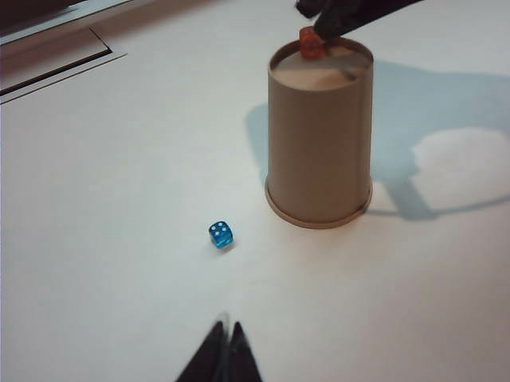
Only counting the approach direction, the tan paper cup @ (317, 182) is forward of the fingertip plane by 0.114 meters.
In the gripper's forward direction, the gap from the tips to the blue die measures 0.114 meters.
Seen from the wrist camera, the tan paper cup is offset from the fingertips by 0.039 meters right.
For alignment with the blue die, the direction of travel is left.
